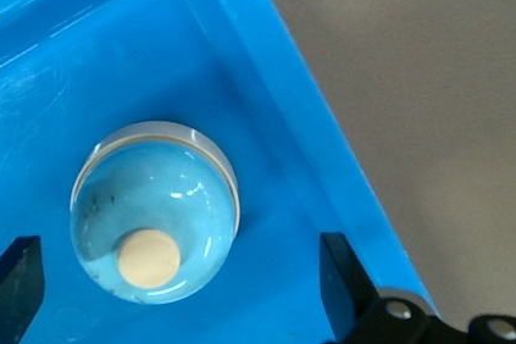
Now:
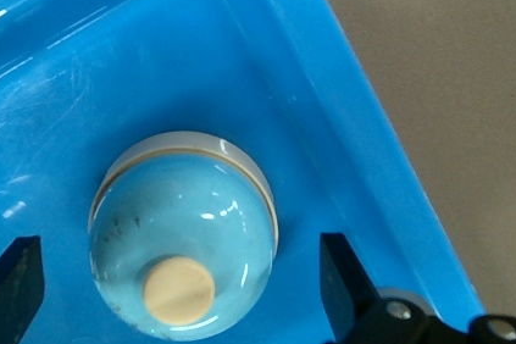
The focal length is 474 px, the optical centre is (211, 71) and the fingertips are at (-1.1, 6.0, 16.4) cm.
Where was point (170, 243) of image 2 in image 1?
[142, 218]
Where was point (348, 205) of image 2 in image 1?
[301, 185]
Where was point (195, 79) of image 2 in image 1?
[165, 75]
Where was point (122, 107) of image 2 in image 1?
[100, 100]
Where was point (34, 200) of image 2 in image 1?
[22, 184]
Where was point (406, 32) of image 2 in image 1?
[351, 31]
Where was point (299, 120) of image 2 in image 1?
[257, 110]
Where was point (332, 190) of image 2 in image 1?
[287, 172]
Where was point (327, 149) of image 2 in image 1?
[280, 136]
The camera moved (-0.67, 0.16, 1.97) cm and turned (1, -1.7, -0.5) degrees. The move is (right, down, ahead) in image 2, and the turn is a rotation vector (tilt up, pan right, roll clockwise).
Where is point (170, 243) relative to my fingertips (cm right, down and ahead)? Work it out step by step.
Same point in image 1: (142, 218)
Lens distortion: small
Corrected for the turn = (142, 218) rotated by (-1, 1.7, 0.5) degrees = (155, 226)
Shift in y = 226 − 243 = -17 px
Pixels from centre = 226 − 71 = 155 px
Depth = (focal length × move down − pixels from centre × move ahead) ÷ shift = (474 × 0.16 − 155 × 1.97) ÷ (-17) = (75.84 − 305.35) ÷ (-17) = -229.51 ÷ (-17) = 13.5 cm
Right of the camera = (x − centre x) × depth ÷ focal length = (170 − 211) × 13.5 ÷ 474 = -1.2 cm
Down from the camera = (y − centre y) × depth ÷ focal length = (243 − 71) × 13.5 ÷ 474 = 4.9 cm
From the fingertips = (right, down, depth) − fingertips = (-1.2, 4.9, 13.5) − (-1.1, 6.0, 16.4) = (-0.1, -1.1, -2.9) cm
Between the fingers? maybe
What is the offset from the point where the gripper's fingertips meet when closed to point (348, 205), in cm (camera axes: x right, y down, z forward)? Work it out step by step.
Same point in image 1: (301, 185)
Lens distortion: small
Corrected for the turn = (301, 185) rotated by (-1, 1.7, 0.5) degrees = (315, 195)
Shift in x = 315 − 348 = -33 px
Pixels from centre = 315 − 211 = 104 px
Depth = (focal length × move right − pixels from centre × move ahead) ÷ shift = (474 × (-0.67) − 104 × 1.97) ÷ (-33) = (-317.58 − 204.88) ÷ (-33) = -522.46 ÷ (-33) = 15.8 cm
Right of the camera = (x − centre x) × depth ÷ focal length = (348 − 211) × 15.8 ÷ 474 = 4.6 cm
Down from the camera = (y − centre y) × depth ÷ focal length = (205 − 71) × 15.8 ÷ 474 = 4.5 cm
From the fingertips = (right, down, depth) − fingertips = (4.6, 4.5, 15.8) − (-1.1, 6.0, 16.4) = (5.7, -1.5, -0.6) cm
Between the fingers? no
